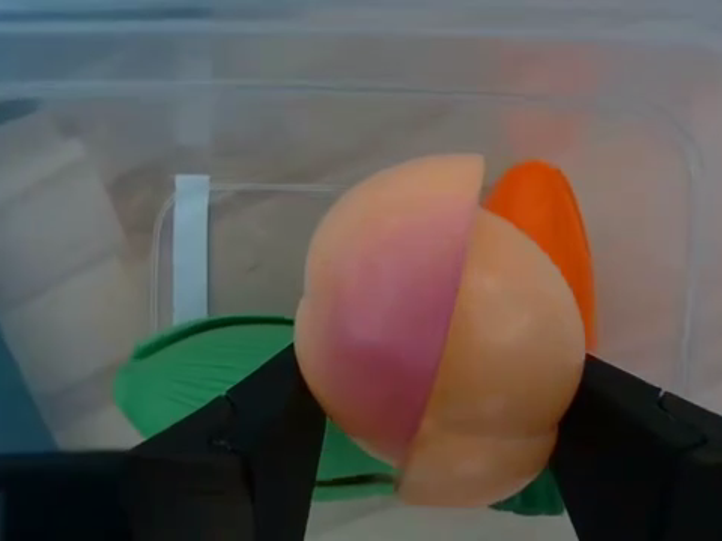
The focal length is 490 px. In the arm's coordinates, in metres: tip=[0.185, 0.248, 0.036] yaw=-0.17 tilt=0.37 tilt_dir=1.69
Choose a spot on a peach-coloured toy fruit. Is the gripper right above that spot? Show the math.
Peach-coloured toy fruit: at (424, 314)
Where the gripper would land: (428, 360)
Offset right in the picture ≈ 0.001 m
Offset up in the picture ≈ 0.012 m
Picture right, in the arm's axes = (cos(yaw), sin(yaw)) = (cos(-0.17), sin(-0.17)) = (0.986, -0.169)
Picture up, in the arm's axes = (-sin(yaw), cos(yaw)) = (0.169, 0.986)
Move = offset right * picture right + offset up * picture up = 0.001 * (0.986, -0.169) + 0.012 * (0.169, 0.986) = (0.003, 0.012) m
Goal = tip + move = (0.185, 0.248) + (0.003, 0.012) = (0.188, 0.260) m
Distance to move = sqrt(0.003^2 + 0.012^2) = 0.012 m
Lined up (within 0.02 m)? 0.012 < 0.02, so yes
